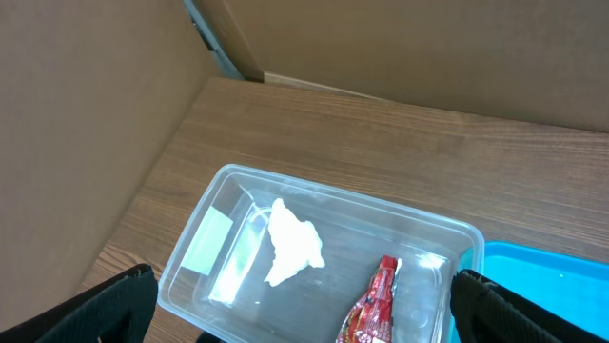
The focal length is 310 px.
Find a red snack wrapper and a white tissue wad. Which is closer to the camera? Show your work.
Red snack wrapper: at (366, 325), depth ≈ 34.5 cm
White tissue wad: at (295, 238), depth ≈ 39.3 cm
Depths: 34.5 < 39.3
Closer to the camera: red snack wrapper
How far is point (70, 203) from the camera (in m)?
0.47
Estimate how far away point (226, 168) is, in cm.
40.5
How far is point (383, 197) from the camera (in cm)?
44.9
